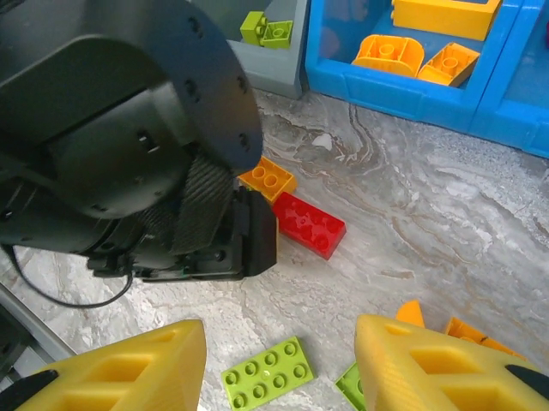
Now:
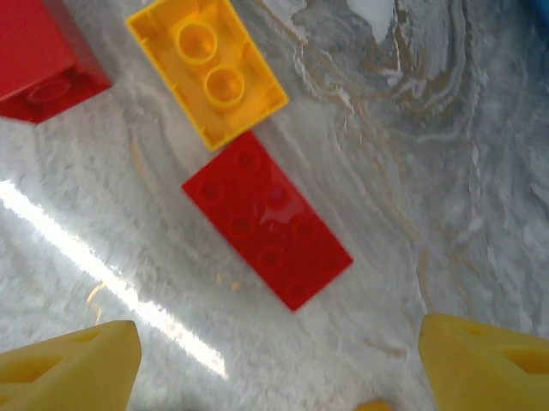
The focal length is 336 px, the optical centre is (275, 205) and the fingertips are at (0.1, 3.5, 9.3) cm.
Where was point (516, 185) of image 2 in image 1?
[427, 171]
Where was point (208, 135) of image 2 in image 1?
[269, 196]
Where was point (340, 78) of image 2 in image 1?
[319, 167]
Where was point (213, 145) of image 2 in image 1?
[271, 198]
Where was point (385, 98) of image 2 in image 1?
[341, 165]
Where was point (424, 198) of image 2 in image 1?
[379, 195]
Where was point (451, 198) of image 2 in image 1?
[394, 190]
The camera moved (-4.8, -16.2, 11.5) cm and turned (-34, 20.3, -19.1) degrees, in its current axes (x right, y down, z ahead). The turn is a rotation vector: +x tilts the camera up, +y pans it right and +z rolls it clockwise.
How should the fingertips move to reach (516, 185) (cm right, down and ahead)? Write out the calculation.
In image 1: (427, 171)
Lens distortion: small
Without the rotation = (427, 171) rotated by (34, -20.3, 19.1) degrees = (354, -9)
Shift in y = -9 - 185 = -194 px
Pixels from centre = -9 - 205 = -214 px
Depth = (focal length · move down - pixels from centre · move ahead) / shift = (336 · (-16.2) - (-214) · 11.5) / (-194) = (-5443.2 - (-2461)) / (-194) = -2982.2 / (-194) = 15.4 cm
Right of the camera ≈ 11.2 cm
Down from the camera ≈ -1.0 cm
From the fingertips = (right, down, depth) - fingertips = (11.2, -1.0, 15.4) - (0.1, 3.5, 9.3) = (11.1, -4.5, 6.1) cm
Is that point where the fingertips would close? no
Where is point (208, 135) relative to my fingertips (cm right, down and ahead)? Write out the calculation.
In image 1: (269, 196)
Lens distortion: small
Without the rotation = (269, 196) rotated by (34, -20.3, 19.1) degrees = (172, -71)
Shift in y = -71 - 135 = -206 px
Pixels from centre = -71 - 205 = -276 px
Depth = (focal length · move down - pixels from centre · move ahead) / shift = (336 · (-16.2) - (-276) · 11.5) / (-206) = (-5443.2 - (-3174)) / (-206) = -2269.2 / (-206) = 11.0 cm
Right of the camera = (x - centre x) · depth / focal length = (208 - 275) · 11.0 / 336 = -2.2 cm
Down from the camera = (y - centre y) · depth / focal length = (135 - 205) · 11.0 / 336 = -2.3 cm
From the fingertips = (right, down, depth) - fingertips = (-2.2, -2.3, 11.0) - (0.1, 3.5, 9.3) = (-2.3, -5.8, 1.7) cm
Is that point where the fingertips would close? no
